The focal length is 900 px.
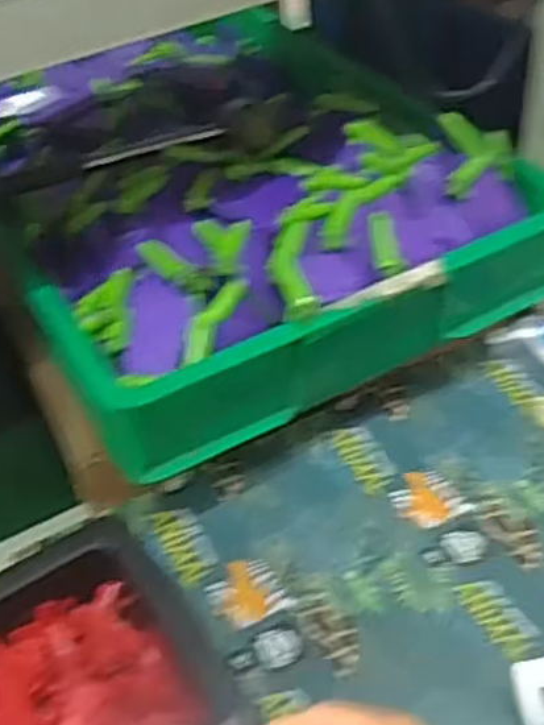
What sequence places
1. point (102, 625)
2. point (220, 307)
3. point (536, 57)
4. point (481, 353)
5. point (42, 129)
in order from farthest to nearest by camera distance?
1. point (42, 129)
2. point (481, 353)
3. point (536, 57)
4. point (220, 307)
5. point (102, 625)

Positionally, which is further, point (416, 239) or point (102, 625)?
point (416, 239)

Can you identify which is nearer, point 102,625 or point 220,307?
point 102,625

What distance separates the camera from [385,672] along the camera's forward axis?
0.530m

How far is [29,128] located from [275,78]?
0.820 feet

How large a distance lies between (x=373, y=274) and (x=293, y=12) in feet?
1.715

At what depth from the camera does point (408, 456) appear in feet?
2.125

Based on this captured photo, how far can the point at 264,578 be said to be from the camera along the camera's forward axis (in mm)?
582

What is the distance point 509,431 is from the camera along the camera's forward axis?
66.0cm

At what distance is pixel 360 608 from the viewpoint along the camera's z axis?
56.3 centimetres

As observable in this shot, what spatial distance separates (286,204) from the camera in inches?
23.44

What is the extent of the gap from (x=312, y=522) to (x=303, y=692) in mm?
119

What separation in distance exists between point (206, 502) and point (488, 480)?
0.197 meters

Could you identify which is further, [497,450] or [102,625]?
[497,450]

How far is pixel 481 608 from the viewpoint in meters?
0.560

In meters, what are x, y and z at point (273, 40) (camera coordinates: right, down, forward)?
(0.001, -0.320, 0.897)

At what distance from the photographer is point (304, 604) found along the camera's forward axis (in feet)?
1.862

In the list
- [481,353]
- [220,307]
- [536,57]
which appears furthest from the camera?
[481,353]

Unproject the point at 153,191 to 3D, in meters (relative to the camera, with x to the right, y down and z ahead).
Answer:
(-0.082, -0.118, 0.626)

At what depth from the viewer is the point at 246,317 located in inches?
21.84

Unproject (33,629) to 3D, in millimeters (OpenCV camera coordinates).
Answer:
(-128, 144, 488)

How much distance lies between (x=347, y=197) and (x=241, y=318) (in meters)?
0.111

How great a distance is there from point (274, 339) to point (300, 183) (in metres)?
0.127
